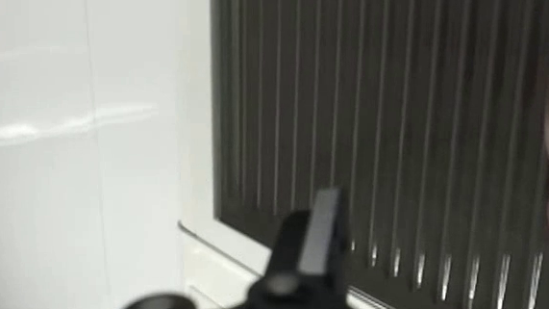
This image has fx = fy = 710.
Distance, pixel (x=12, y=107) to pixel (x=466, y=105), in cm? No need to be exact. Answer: 167 centimetres
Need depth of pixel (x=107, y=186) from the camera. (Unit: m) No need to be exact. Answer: 1.39 metres
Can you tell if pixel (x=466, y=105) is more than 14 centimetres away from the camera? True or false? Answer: True
